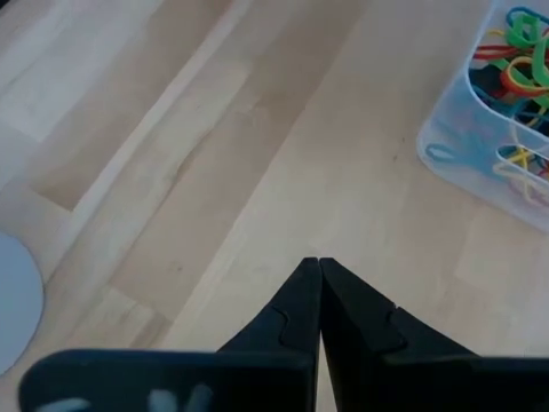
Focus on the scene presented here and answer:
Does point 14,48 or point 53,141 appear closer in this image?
point 53,141

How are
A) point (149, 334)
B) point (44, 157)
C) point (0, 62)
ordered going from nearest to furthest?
point (149, 334)
point (44, 157)
point (0, 62)

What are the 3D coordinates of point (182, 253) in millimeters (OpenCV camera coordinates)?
(-58, 30, 231)

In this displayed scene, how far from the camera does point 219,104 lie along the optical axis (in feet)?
0.877

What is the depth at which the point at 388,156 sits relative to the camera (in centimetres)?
26.4

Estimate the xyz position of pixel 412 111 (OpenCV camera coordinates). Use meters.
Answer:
(0.103, -0.071, 0.278)

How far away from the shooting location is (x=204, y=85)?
271mm

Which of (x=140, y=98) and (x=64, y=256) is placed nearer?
(x=64, y=256)

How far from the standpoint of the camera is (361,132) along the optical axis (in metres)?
0.269

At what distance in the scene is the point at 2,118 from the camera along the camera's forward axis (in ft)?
0.823

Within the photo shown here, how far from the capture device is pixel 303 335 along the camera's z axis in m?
0.062

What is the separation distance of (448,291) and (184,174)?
18.8cm

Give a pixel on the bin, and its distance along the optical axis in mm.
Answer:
(440, 144), 238 mm

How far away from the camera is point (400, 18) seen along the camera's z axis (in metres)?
0.306

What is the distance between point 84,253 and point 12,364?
0.069 metres

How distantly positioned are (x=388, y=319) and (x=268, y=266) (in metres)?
0.168

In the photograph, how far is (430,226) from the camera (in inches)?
9.83

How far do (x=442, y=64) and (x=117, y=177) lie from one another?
0.853 ft
